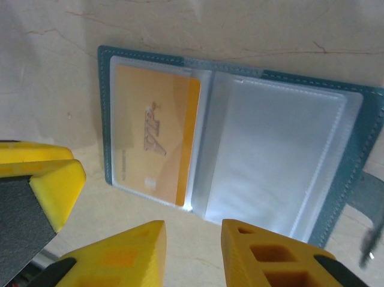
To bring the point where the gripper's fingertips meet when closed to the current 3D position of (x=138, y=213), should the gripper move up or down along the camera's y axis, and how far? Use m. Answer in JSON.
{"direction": "down", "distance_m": 0.021}

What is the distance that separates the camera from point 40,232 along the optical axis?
117 mm

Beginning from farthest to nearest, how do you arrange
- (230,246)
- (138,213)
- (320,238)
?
1. (138,213)
2. (320,238)
3. (230,246)

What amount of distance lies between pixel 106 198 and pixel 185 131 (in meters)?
0.106

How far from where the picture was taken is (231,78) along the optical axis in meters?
0.118

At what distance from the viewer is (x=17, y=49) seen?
177 millimetres

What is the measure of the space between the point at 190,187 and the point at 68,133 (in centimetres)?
11.1

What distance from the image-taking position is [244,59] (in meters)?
0.123

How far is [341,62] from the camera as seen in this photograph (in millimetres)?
108

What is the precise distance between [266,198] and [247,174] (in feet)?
0.061

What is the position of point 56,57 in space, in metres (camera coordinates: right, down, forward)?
(-0.095, -0.062, 0.167)

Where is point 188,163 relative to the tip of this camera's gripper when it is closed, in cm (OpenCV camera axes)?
(-0.2, -2.4, 5.2)

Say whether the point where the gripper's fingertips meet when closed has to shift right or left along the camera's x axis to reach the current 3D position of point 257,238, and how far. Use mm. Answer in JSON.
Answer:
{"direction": "right", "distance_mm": 20}

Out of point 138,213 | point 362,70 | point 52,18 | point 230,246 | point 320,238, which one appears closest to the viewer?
point 230,246

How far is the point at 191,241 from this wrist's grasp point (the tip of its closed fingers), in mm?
97

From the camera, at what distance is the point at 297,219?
0.438 ft

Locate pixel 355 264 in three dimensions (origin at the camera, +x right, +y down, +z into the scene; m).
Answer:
(0.100, 0.072, 0.140)

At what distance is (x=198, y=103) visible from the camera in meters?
0.129

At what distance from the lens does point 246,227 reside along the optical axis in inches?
3.20

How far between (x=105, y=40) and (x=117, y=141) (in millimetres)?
66

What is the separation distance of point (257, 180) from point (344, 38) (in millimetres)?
80

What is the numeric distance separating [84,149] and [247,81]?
0.455 ft

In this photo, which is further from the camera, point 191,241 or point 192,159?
point 191,241

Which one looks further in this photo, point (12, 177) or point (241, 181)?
point (241, 181)

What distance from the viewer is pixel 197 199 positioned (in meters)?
0.152

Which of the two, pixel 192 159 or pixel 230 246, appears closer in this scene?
pixel 230 246

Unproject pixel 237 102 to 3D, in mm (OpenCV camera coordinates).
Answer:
(25, -22, 121)
